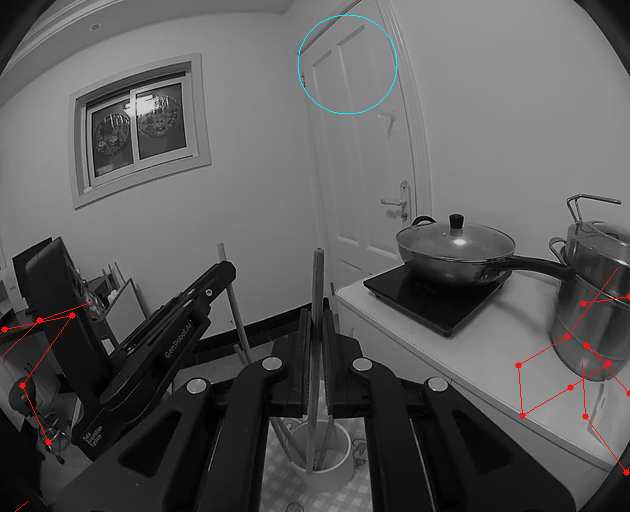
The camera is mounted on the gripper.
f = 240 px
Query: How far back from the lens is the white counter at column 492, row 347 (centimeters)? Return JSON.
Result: {"answer_cm": 35.2}
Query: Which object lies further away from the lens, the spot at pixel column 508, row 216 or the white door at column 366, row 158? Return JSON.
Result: {"answer": "white door at column 366, row 158"}
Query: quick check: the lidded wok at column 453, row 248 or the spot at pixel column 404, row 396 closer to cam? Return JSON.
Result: {"answer": "spot at pixel column 404, row 396"}
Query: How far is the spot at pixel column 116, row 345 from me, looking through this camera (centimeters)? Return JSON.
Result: {"answer_cm": 78.6}
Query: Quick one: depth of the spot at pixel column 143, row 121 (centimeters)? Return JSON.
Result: {"answer_cm": 116.0}
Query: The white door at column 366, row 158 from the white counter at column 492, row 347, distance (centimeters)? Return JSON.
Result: {"answer_cm": 100.8}
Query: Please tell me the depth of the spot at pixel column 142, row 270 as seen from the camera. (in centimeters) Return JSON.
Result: {"answer_cm": 131.8}
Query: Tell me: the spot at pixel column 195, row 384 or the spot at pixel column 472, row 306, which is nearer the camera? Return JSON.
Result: {"answer": "spot at pixel column 195, row 384"}
